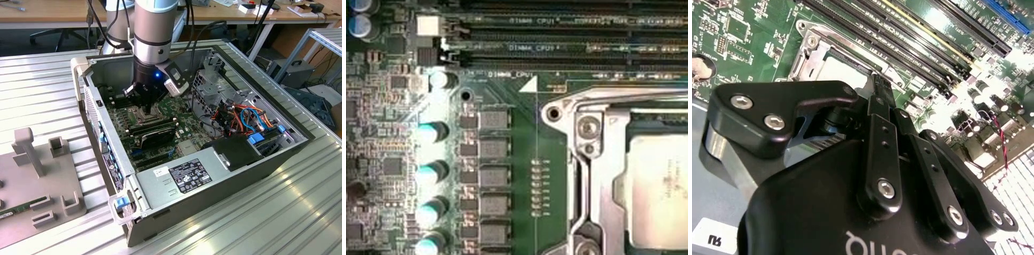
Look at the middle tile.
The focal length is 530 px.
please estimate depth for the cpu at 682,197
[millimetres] 188 millimetres.
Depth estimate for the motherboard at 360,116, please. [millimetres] 207 millimetres.
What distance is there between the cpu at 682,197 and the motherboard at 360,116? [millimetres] 123 millimetres.
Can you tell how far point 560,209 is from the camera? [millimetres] 202 millimetres.
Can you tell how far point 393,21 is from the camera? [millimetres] 204 millimetres.
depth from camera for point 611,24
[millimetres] 193 millimetres.
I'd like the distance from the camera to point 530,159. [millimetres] 202 millimetres.
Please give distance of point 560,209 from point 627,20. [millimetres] 76 millimetres.
